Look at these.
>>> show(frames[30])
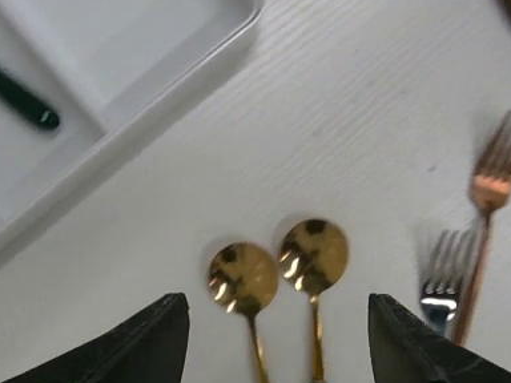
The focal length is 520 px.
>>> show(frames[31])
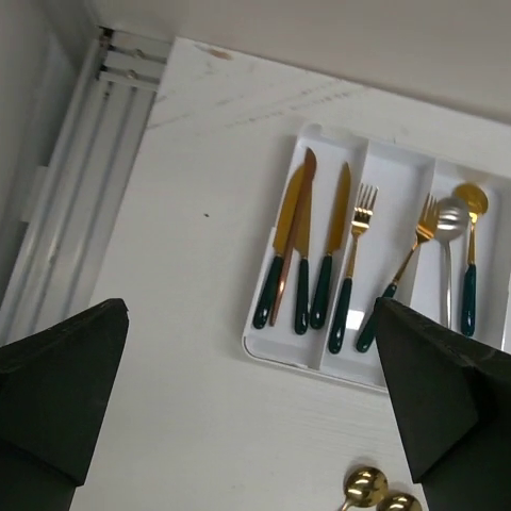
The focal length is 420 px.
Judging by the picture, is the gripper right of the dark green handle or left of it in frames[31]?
left
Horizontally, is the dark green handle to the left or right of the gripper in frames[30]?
left
